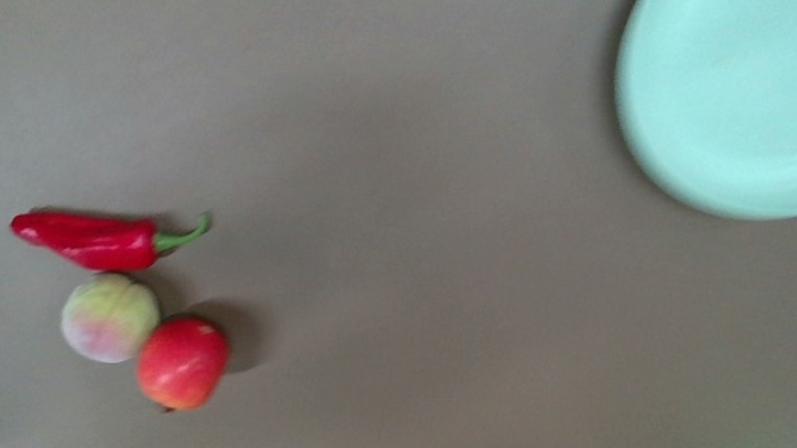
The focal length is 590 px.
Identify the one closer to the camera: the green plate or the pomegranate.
The green plate

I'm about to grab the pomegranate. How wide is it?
3 in

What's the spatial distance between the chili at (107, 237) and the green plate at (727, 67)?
19 in

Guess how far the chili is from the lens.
19 in

